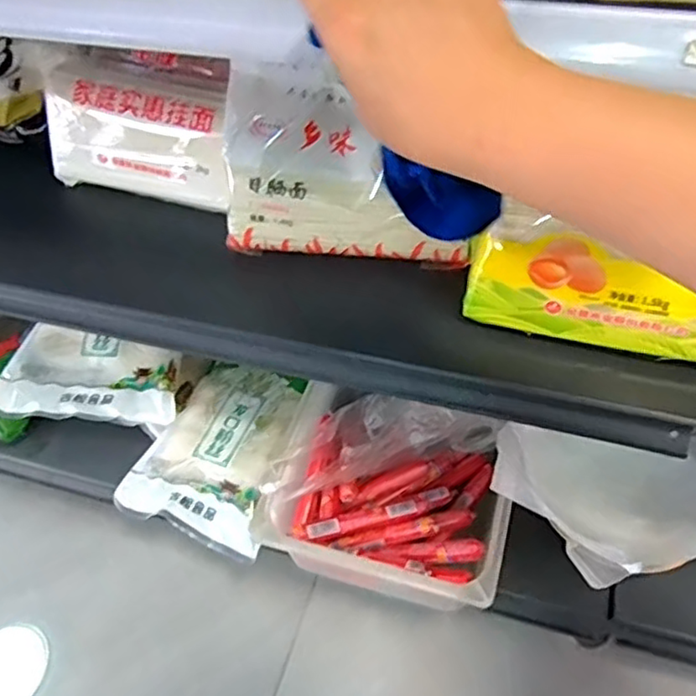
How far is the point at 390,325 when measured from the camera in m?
0.631

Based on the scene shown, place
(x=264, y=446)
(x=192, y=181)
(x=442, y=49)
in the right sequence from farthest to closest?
(x=264, y=446), (x=192, y=181), (x=442, y=49)

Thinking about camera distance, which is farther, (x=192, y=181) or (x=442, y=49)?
(x=192, y=181)

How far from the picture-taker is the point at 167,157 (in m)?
0.683

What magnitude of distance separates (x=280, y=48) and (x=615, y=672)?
74.0cm

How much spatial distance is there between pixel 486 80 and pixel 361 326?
379 mm

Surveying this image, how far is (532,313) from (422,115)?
0.300 meters

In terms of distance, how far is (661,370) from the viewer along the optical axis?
538 millimetres

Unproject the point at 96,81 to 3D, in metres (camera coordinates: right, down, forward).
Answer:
(-0.263, -0.278, 0.678)

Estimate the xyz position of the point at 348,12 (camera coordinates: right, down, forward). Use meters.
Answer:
(0.000, -0.147, 0.284)

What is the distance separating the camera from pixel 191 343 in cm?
61.0

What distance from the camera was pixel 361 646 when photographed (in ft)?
2.467

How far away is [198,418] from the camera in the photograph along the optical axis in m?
0.794

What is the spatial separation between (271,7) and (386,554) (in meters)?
0.511

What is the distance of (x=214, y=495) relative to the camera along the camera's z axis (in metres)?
0.747

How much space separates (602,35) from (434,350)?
322 mm

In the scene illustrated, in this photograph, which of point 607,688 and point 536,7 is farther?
point 607,688

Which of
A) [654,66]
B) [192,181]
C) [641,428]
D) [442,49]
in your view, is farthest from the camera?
[192,181]

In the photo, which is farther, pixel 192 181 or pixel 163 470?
pixel 163 470

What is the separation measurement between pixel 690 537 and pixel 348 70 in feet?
1.880

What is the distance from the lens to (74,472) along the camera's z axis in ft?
2.736

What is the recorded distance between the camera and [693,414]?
1.699 ft

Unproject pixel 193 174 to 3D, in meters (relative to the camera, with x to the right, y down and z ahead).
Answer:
(-0.162, -0.182, 0.679)
